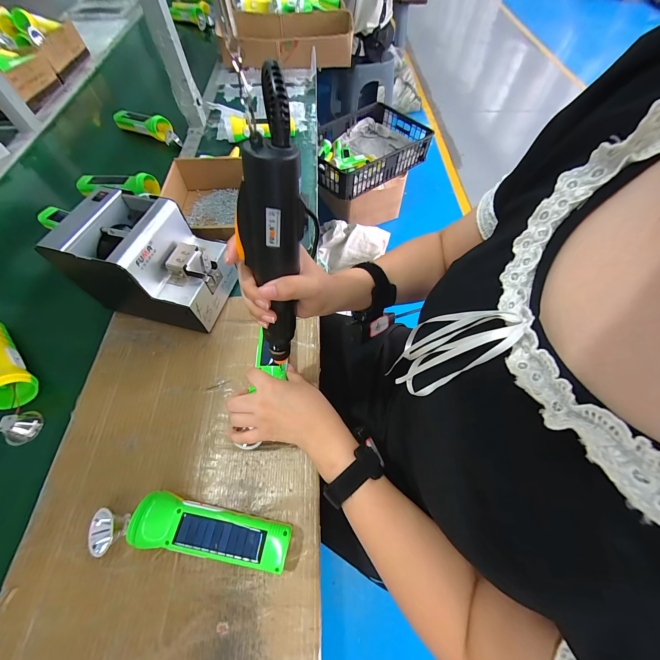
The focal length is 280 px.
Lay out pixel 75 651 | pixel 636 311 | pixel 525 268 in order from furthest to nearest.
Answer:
pixel 75 651 → pixel 525 268 → pixel 636 311

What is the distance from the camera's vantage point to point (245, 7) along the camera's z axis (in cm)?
93.9

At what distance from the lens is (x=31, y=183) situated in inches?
29.45

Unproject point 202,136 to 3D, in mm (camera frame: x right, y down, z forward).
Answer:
(-326, -495, 719)

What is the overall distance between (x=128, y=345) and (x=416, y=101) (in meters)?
2.61

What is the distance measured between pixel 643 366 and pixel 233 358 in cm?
41.8

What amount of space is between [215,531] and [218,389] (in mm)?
172

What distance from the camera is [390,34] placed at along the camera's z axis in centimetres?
154.5

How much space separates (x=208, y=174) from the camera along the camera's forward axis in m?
0.58

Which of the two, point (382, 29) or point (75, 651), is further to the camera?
point (382, 29)

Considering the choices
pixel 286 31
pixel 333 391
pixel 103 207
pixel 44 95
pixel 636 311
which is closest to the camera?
pixel 636 311

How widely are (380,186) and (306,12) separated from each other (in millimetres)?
635

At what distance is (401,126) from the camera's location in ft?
4.67

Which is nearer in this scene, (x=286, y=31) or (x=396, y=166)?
(x=286, y=31)

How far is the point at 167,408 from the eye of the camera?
0.39 m

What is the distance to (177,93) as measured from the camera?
0.68m

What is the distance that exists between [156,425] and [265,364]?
16.8cm

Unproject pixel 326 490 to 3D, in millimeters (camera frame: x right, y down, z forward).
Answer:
(-4, 165, 290)

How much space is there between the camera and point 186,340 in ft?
1.45

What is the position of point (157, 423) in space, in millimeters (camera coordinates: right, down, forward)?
(-233, 126, 380)

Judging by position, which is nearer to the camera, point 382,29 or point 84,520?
point 84,520

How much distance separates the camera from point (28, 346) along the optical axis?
1.486 feet

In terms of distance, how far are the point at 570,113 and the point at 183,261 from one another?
16.77 inches
